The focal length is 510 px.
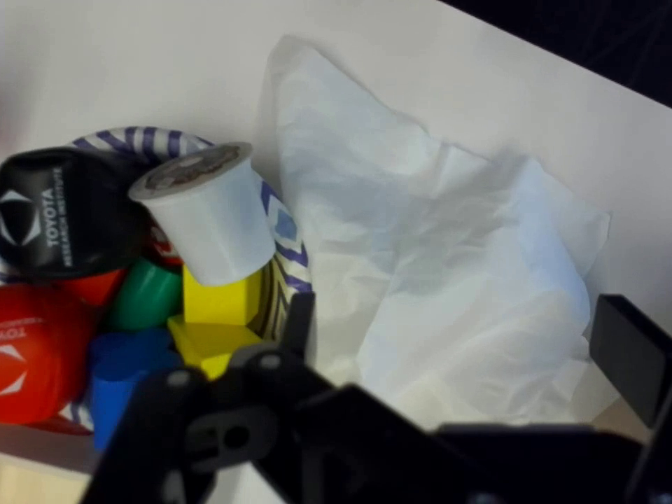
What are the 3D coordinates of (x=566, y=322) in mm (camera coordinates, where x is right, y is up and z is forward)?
(108, -33, 236)

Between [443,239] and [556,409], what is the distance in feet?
0.313

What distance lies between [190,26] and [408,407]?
0.696 feet

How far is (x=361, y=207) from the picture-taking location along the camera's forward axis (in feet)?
0.794

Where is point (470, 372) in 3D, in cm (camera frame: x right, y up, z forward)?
(6.3, -5.6, 23.8)

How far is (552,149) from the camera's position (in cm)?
25.3

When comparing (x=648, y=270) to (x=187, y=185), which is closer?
(x=187, y=185)

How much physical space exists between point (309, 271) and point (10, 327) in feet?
0.386

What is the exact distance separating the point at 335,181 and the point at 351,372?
0.090m

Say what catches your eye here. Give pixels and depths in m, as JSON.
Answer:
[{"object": "paper towel", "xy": [451, 281], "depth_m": 0.224}, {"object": "bowl", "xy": [286, 234], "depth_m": 0.227}]

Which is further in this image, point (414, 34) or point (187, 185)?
point (414, 34)

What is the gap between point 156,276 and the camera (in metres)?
0.242

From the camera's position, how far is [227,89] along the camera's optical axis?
0.840 ft

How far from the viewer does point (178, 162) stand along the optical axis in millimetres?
206

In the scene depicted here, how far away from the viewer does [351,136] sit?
0.837ft

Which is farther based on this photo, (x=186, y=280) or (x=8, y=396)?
(x=186, y=280)

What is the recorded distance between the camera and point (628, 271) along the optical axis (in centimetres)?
26.0

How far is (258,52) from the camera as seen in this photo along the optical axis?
0.253m
